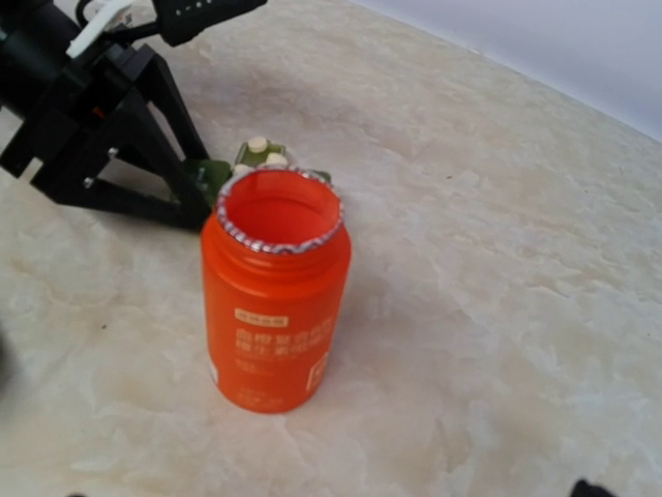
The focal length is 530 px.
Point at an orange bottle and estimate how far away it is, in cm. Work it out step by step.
Pixel: (271, 311)
Edge pixels: (202, 273), (341, 301)
Span in the image = √((341 - 202)² + (301 - 273)²) = 142 px
True span ≈ 4.9 cm
Depth = focal length × true span / span in the image = 530 × 4.9 / 142 = 18.3 cm
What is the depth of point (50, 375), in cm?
22.4
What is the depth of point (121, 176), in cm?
32.0
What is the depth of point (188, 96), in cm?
39.0
